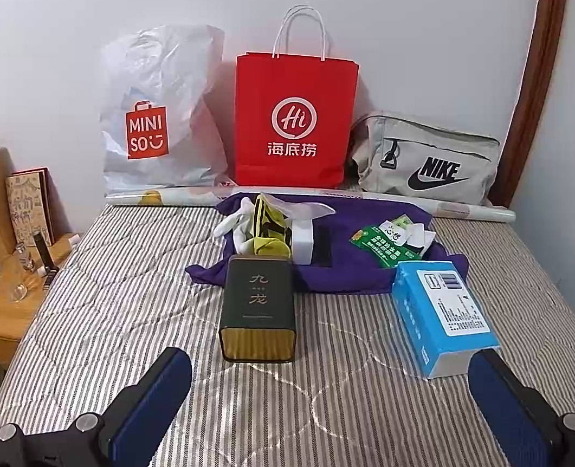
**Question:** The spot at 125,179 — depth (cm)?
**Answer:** 60.0 cm.

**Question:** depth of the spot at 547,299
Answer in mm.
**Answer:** 460 mm.

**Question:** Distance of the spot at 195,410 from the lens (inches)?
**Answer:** 11.9 in.

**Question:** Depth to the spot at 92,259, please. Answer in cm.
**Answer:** 48.5 cm.

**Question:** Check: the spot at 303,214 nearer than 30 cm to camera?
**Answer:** No.

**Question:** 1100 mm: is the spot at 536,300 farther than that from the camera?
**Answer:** No.

